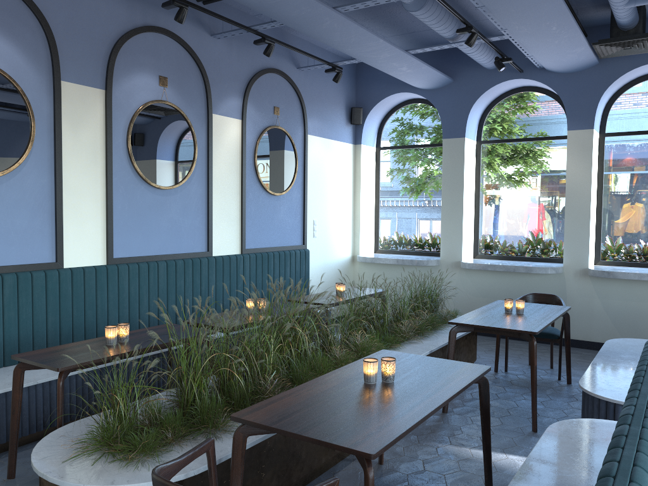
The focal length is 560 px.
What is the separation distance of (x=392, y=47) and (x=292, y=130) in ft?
5.68

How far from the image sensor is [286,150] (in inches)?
280

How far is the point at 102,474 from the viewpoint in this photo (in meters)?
2.45

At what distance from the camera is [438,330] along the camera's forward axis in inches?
217

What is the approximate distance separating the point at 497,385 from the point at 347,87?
489cm

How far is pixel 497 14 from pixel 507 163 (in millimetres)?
3088

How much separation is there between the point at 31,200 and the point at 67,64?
3.82ft

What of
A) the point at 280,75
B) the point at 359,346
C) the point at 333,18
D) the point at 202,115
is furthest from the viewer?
the point at 280,75

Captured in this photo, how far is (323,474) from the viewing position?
3499 mm

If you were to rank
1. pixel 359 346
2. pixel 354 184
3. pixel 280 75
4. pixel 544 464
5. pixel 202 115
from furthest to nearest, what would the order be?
1. pixel 354 184
2. pixel 280 75
3. pixel 202 115
4. pixel 359 346
5. pixel 544 464

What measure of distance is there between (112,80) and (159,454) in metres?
3.54

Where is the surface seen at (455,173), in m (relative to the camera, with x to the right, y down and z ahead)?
(1.81, -0.95, 7.72)

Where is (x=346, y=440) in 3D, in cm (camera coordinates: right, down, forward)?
(9, 76, 215)

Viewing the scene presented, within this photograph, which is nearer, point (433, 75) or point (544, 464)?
point (544, 464)

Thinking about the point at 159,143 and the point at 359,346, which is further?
the point at 159,143

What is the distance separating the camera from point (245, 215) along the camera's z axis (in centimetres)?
647

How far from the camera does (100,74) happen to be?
4.86 metres

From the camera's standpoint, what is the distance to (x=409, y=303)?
18.0 ft

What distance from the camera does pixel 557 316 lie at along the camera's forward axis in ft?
16.0

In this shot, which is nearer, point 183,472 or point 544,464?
point 183,472

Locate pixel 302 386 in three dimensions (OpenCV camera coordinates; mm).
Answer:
(-107, 721, 2821)

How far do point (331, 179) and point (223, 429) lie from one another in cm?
549

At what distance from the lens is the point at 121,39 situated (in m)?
4.99
